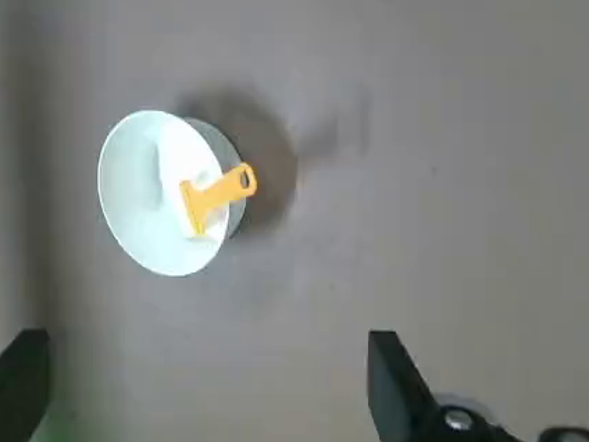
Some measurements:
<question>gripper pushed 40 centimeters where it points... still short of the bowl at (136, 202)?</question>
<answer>no</answer>
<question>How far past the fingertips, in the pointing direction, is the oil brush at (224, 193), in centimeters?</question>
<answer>18.4</answer>
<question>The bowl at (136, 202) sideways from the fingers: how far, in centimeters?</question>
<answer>7.5 to the left</answer>
